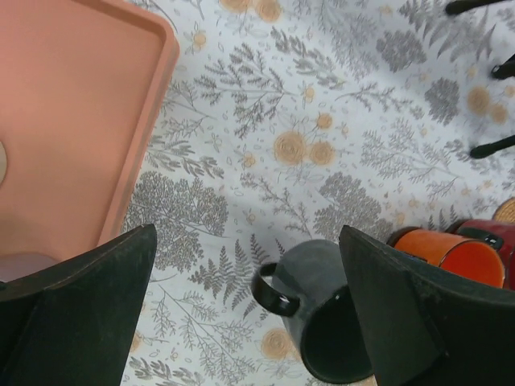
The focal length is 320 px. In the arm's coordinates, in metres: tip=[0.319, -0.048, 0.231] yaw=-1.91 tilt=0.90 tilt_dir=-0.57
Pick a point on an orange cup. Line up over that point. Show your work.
Orange cup: pixel (467, 257)
Going straight down, the gripper lands at: (199, 210)
Error right in the image ≈ 0.304 m
Error up in the image ≈ -0.056 m
Image right, in the arm's axes = (cos(yaw), sin(yaw)) = (cos(-1.91), sin(-1.91)) = (-0.333, -0.943)
Image up, in the arm's axes = (-sin(yaw), cos(yaw)) = (0.943, -0.333)
Move = error right × image right + error up × image up = 0.304 × (-0.333, -0.943) + (-0.056) × (0.943, -0.333) = (-0.154, -0.268) m
Target = tip + move = (0.319, -0.048) + (-0.154, -0.268) = (0.165, -0.316) m
Length of the move = √((-0.154)² + (-0.268)²) = 0.309 m
Lined up before the move (within 0.02 m)? 0.309 ≥ 0.02, so no
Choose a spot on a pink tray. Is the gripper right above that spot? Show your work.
Pink tray: pixel (86, 64)
Going straight down, the gripper lands at: (199, 210)
Error right in the image ≈ -0.112 m
Error up in the image ≈ 0.143 m
Image right, in the arm's axes = (cos(yaw), sin(yaw)) = (cos(-1.91), sin(-1.91)) = (-0.333, -0.943)
Image up, in the arm's axes = (-sin(yaw), cos(yaw)) = (0.943, -0.333)
Move = error right × image right + error up × image up = -0.112 × (-0.333, -0.943) + 0.143 × (0.943, -0.333) = (0.172, 0.058) m
Target = tip + move = (0.319, -0.048) + (0.172, 0.058) = (0.491, 0.010) m
Length of the move = √(0.172² + 0.058²) = 0.182 m
Lined up (within 0.02 m)? 0.182 ≥ 0.02, so no
